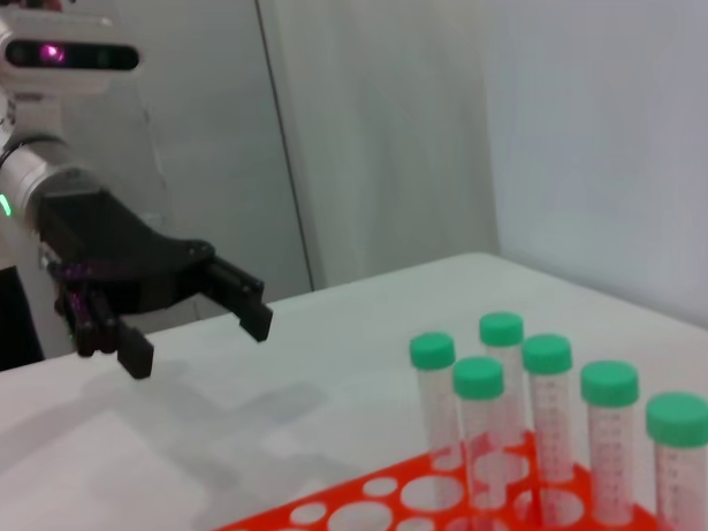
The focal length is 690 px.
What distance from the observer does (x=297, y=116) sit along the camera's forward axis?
154.0 centimetres

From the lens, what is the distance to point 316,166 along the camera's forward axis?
1.512 m

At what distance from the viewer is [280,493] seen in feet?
1.494

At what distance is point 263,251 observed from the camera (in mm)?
1721

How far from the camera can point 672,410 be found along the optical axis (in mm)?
232

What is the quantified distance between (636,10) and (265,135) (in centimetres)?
117.0

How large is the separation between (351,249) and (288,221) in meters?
0.311

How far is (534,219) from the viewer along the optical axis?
2.548 feet

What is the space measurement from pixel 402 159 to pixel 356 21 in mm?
251

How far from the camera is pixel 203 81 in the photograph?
1.614 m

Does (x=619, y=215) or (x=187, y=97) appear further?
(x=187, y=97)

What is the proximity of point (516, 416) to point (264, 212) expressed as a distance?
1406 millimetres

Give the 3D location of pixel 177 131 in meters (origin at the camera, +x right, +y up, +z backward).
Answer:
(-0.410, 0.312, -1.637)

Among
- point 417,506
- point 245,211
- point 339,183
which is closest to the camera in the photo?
point 417,506

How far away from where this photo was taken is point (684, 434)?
226 millimetres

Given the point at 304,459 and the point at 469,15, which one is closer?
the point at 304,459

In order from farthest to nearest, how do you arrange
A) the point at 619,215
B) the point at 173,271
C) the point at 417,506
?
the point at 619,215
the point at 173,271
the point at 417,506

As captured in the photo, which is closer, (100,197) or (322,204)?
(100,197)

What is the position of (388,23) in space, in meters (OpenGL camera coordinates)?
(0.054, 0.375, -1.091)

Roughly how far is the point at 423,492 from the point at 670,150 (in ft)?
1.275

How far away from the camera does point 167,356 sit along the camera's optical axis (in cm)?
71.0

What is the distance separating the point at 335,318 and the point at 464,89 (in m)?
0.387

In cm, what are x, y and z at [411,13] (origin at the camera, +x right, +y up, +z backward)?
(8.4, 36.6, -102.1)
